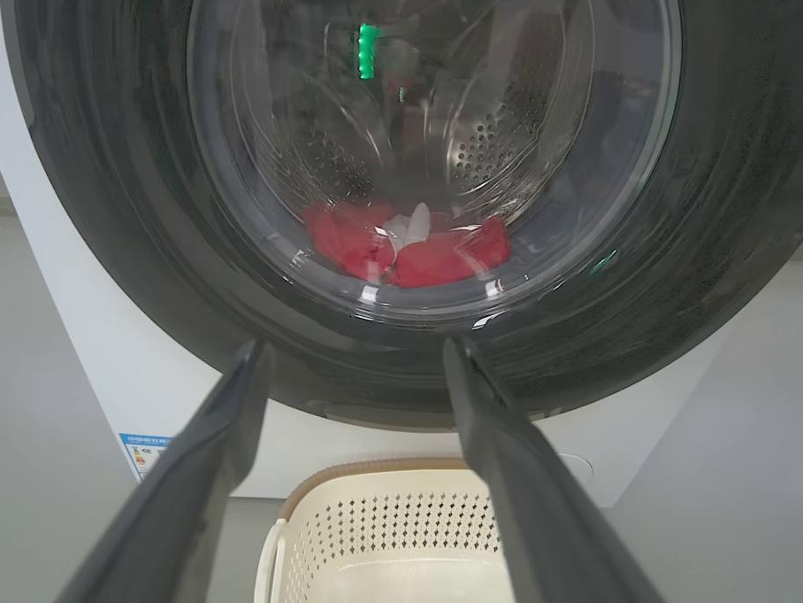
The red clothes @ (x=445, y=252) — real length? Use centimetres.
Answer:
10.5
